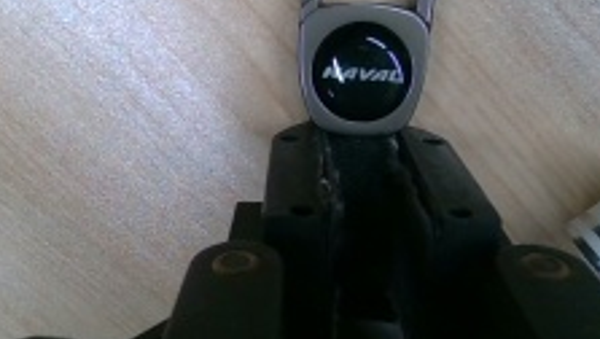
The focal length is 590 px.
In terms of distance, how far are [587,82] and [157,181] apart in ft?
0.26

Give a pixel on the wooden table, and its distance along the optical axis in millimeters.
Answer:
(6,33), 101 millimeters

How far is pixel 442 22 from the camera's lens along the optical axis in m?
0.10

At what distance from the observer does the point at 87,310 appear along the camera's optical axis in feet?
0.39

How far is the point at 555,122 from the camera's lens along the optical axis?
4.10 inches

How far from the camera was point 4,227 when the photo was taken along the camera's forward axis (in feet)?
0.37

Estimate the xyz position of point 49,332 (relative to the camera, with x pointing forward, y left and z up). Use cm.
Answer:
(12.1, 5.1, -3.3)

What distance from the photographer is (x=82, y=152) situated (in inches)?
4.23

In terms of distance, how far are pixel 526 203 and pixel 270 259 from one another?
0.06 meters

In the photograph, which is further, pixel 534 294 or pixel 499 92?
pixel 499 92

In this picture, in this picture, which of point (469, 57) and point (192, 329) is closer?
point (192, 329)

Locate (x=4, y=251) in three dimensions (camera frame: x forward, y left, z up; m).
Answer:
(0.115, 0.058, -0.016)

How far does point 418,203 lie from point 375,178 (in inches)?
0.41

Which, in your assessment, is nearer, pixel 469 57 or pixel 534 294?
pixel 534 294

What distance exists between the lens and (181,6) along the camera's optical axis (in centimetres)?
9.9

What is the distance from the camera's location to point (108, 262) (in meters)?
0.12

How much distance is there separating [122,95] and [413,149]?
53mm

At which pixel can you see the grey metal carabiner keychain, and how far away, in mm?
[367, 6], 78 mm

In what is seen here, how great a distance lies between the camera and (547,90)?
0.10 metres
